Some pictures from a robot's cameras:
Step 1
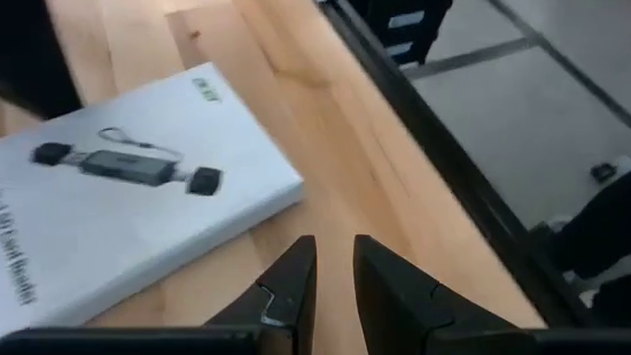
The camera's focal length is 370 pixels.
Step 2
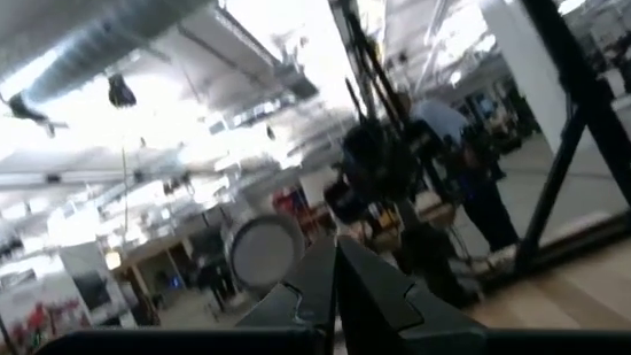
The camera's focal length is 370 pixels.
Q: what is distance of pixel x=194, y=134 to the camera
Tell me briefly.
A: The z-distance from the camera to pixel x=194, y=134 is 4702 millimeters.
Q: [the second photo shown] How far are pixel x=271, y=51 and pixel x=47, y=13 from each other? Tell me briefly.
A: The distance of pixel x=271, y=51 from pixel x=47, y=13 is about 2095 millimeters.
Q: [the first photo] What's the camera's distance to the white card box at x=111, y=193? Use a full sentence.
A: The white card box at x=111, y=193 has a depth from the camera of 139 millimeters.
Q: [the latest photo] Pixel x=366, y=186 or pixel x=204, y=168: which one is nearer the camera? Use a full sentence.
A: Of pixel x=366, y=186 and pixel x=204, y=168, nearest the camera position is pixel x=366, y=186.
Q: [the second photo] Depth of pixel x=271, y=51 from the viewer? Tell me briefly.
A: Judging by eye, pixel x=271, y=51 is 4122 millimeters from the camera.
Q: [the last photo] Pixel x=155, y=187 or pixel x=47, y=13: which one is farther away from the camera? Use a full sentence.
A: Of pixel x=155, y=187 and pixel x=47, y=13, the more distant from the viewpoint is pixel x=155, y=187.
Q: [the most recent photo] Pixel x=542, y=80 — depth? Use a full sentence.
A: The estimated depth of pixel x=542, y=80 from the camera is 3997 millimeters.
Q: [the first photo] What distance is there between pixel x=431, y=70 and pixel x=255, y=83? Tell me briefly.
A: Pixel x=431, y=70 and pixel x=255, y=83 sit about 1164 millimeters from each other.
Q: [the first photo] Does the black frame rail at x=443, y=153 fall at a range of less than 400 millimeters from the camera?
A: yes
